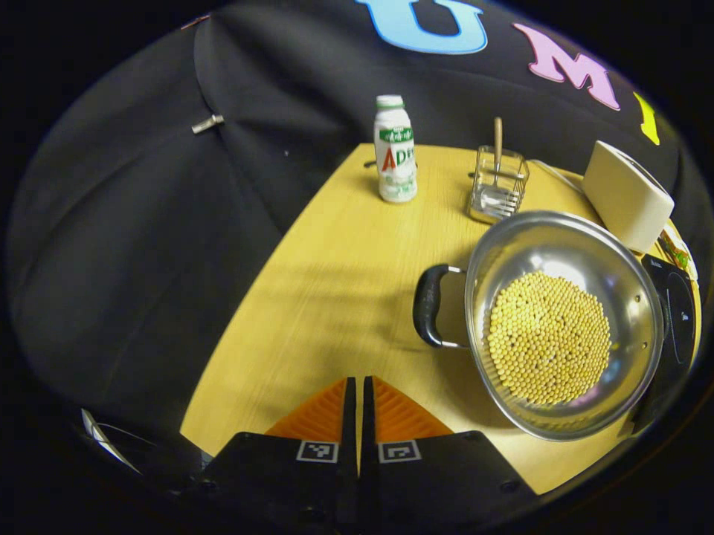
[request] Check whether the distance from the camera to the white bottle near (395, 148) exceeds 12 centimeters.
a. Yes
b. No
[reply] a. Yes
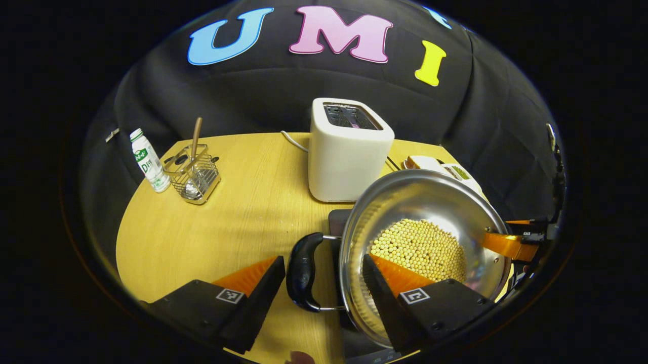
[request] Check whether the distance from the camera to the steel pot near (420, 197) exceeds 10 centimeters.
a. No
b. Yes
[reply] b. Yes
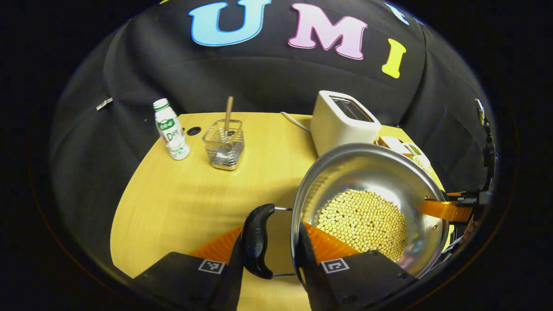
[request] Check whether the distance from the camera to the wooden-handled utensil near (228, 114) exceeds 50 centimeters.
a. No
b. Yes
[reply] a. No
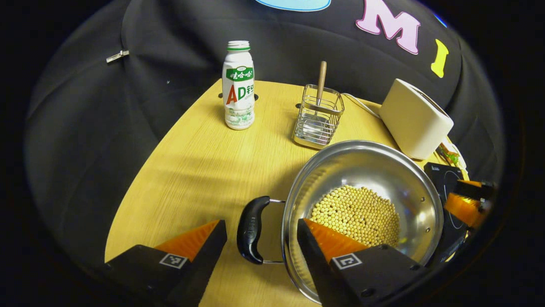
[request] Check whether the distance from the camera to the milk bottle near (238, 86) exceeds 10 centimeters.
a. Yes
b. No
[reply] a. Yes
